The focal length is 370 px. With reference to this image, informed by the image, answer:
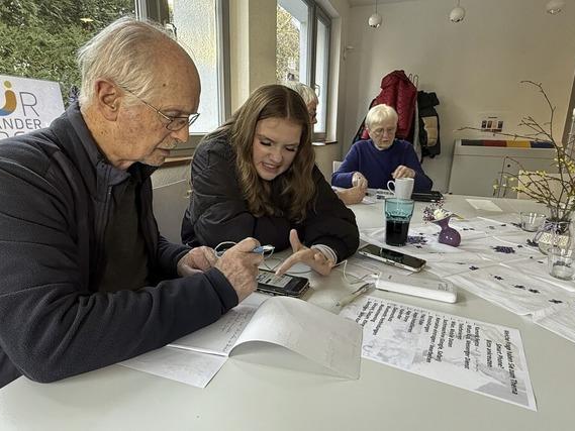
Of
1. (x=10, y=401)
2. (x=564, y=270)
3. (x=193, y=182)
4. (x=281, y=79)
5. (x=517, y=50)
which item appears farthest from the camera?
(x=517, y=50)

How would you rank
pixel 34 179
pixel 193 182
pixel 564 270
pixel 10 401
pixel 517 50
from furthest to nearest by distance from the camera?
1. pixel 517 50
2. pixel 193 182
3. pixel 564 270
4. pixel 34 179
5. pixel 10 401

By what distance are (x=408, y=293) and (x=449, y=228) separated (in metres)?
0.54

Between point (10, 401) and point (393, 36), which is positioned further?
point (393, 36)

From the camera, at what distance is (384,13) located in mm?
4734

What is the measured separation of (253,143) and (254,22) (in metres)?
1.59

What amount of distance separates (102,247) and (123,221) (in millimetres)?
125

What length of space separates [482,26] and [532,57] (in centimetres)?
66

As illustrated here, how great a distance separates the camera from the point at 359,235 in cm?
124

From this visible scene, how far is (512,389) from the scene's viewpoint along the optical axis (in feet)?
1.88

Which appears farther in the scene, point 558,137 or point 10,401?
point 558,137

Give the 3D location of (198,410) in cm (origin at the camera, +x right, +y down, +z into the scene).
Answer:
(-12, 27, 50)

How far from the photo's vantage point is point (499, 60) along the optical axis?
14.6 ft

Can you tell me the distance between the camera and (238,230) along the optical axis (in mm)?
1164

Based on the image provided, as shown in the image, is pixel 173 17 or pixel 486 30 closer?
pixel 173 17

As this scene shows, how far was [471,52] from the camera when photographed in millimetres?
4526

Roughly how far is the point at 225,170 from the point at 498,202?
1.57 metres

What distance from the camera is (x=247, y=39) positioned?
2.43 meters

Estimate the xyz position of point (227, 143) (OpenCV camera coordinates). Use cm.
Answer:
(-21, -25, 129)

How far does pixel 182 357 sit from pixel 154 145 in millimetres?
434

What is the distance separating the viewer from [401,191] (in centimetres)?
176

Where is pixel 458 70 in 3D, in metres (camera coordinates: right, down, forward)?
(2.09, -1.79, 4.60)

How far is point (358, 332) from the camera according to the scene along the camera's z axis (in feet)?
2.30
